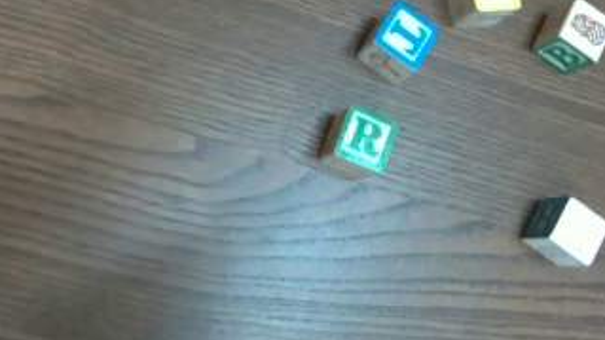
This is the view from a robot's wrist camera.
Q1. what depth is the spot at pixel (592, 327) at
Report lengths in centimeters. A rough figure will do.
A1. 39 cm

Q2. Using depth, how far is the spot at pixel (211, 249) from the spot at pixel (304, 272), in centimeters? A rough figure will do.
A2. 5 cm

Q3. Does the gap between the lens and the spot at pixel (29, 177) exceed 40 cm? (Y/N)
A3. N

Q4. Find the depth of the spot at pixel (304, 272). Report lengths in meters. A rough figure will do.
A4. 0.35 m

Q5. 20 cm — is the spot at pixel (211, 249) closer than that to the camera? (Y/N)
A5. N

